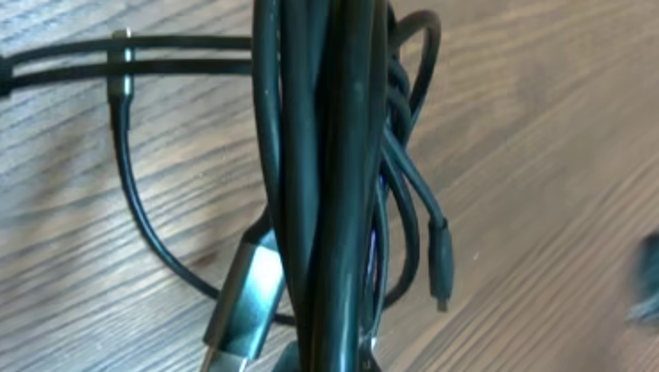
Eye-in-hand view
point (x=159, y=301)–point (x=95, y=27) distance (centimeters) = 12
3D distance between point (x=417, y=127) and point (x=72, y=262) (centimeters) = 20
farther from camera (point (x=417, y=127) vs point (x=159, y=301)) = point (x=417, y=127)
